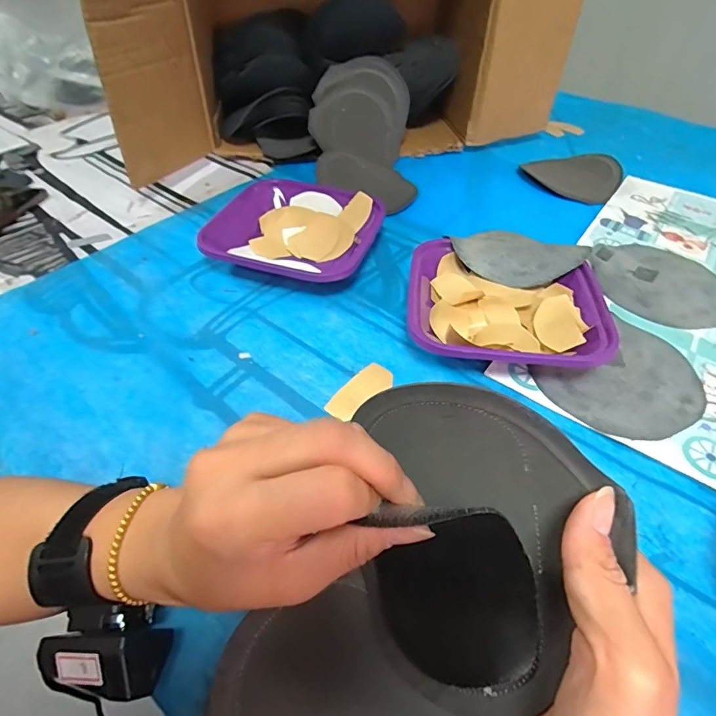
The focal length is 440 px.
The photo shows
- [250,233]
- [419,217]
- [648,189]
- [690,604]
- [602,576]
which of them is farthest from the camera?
[648,189]

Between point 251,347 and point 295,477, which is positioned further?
point 251,347

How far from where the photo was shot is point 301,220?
1.822 ft

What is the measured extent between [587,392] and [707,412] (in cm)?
9.9

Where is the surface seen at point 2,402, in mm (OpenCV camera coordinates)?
(-300, 37, 370)

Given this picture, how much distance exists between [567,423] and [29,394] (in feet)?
1.526

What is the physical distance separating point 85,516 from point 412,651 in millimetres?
182

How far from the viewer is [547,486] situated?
0.187 m

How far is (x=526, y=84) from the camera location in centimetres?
73.3

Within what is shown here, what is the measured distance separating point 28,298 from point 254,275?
0.233 m

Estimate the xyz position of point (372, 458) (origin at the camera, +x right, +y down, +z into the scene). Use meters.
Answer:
(0.005, 0.039, 0.171)

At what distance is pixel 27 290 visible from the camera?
470 mm

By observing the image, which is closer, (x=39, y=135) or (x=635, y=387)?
(x=635, y=387)

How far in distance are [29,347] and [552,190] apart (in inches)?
27.75

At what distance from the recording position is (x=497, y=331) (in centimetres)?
42.5

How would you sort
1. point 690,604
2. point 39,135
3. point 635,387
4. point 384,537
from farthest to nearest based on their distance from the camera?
point 39,135 > point 635,387 > point 690,604 > point 384,537

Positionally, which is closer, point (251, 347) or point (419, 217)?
point (251, 347)

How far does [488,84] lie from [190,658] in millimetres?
805

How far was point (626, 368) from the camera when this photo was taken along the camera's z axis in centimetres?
41.1

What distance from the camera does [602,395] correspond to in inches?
15.38

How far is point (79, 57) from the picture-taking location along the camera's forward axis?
81.4cm

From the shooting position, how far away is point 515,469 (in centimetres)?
19.4

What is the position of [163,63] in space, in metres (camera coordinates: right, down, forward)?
(-0.245, -0.371, 0.552)
